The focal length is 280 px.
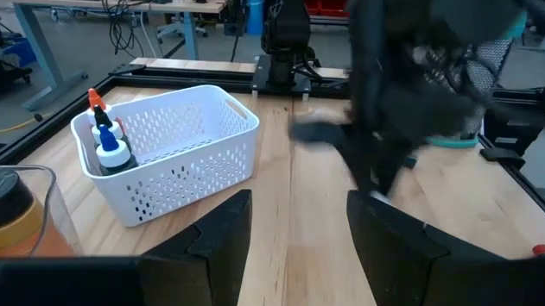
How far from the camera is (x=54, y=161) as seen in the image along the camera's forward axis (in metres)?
0.405

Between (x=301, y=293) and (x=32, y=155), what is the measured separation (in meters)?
0.431

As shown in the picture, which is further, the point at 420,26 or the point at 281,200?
the point at 281,200

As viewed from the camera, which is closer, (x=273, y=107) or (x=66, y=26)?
(x=273, y=107)

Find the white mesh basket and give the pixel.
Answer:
(170, 149)

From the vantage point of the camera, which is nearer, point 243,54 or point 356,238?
point 356,238

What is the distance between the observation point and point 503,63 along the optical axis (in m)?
0.407

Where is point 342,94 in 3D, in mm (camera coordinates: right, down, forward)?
(148, -124, 591)

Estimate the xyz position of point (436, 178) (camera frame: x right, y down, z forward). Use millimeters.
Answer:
(238, 38, 400)

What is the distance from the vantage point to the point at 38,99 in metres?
2.175

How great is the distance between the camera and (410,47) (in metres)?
0.197

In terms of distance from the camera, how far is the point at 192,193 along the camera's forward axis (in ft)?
1.097

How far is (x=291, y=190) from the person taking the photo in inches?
14.68

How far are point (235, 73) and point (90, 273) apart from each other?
0.655 m

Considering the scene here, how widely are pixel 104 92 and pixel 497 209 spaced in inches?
27.69

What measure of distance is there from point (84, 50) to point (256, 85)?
3410 millimetres

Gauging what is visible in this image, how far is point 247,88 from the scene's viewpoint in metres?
0.600

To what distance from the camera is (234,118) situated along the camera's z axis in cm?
38.1
